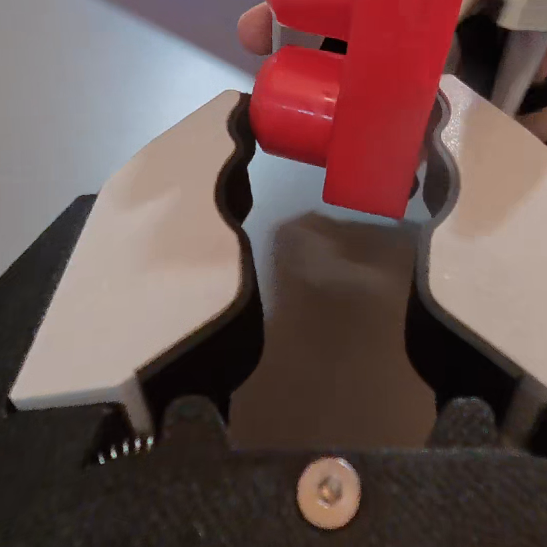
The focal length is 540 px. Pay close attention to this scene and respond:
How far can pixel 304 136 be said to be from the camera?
0.373ft

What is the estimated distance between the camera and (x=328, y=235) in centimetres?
23.8

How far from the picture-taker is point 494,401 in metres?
0.070

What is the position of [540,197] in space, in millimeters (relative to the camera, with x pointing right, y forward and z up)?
(45, 85, 13)

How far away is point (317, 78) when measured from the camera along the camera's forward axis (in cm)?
10.8

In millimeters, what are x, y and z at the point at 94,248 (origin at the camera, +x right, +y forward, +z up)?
(-26, 87, 5)

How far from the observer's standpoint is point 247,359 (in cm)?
8.5

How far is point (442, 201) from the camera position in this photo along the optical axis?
0.096 m

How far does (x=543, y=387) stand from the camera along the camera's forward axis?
2.55 inches

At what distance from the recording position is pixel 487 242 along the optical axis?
80mm

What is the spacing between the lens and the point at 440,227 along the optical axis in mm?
83

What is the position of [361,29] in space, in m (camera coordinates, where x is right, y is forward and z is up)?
(0.016, 0.090, 0.045)
